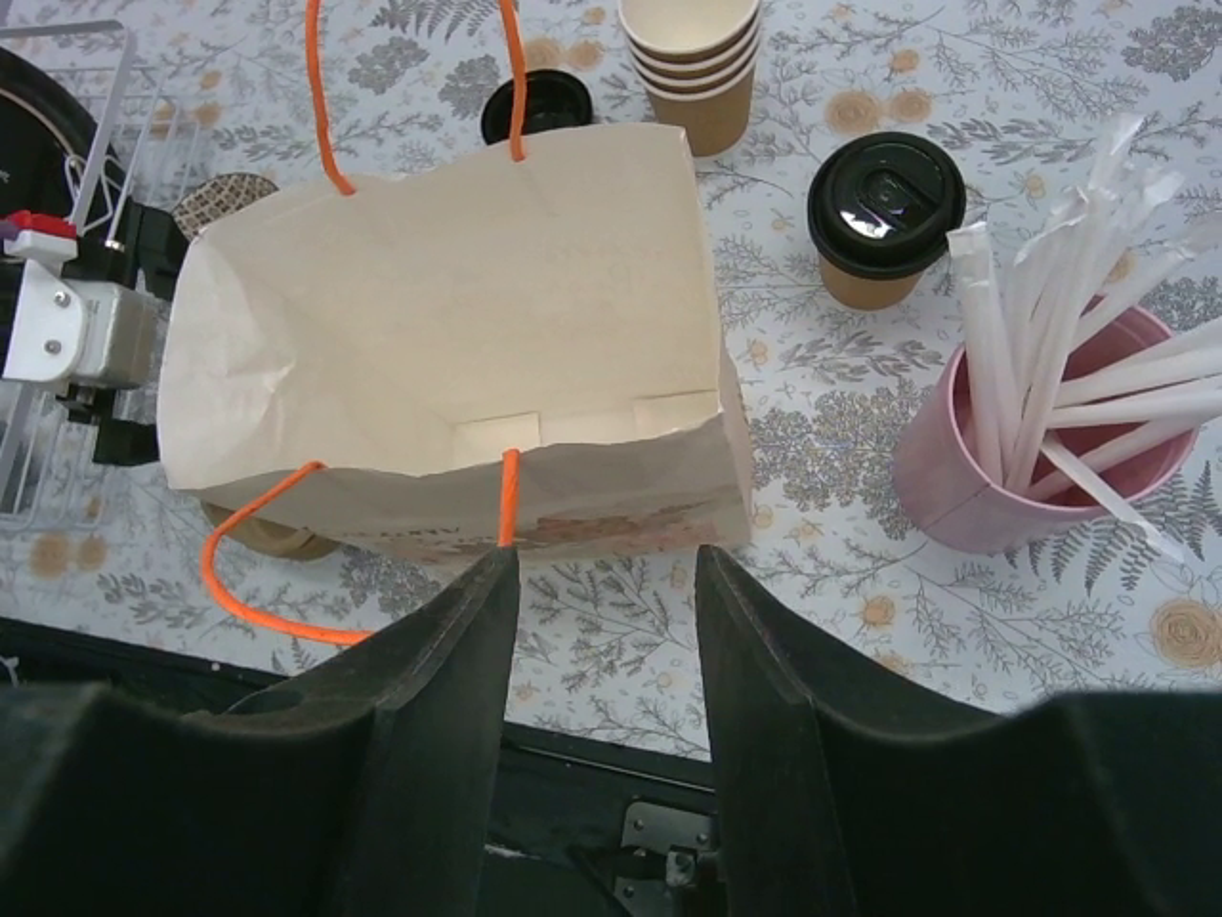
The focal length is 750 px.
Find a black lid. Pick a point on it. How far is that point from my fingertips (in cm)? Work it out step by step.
Where the fingertips would meet: pixel (604, 563), depth ≈ 14.9 cm
Black lid: pixel (888, 195), depth ≈ 42.4 cm
Ahead = object depth - fingertip depth = 42.4 - 14.9 = 27.5 cm
Right of the fingertips ≈ 15.9 cm
Down from the fingertips ≈ -17.3 cm
Distance = √(ahead² + right² + down²) = √(27.5² + 15.9² + (-17.3)²) = 36.2 cm
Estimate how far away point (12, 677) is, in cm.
58.3
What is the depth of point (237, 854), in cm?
4.7
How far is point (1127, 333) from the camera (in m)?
0.351
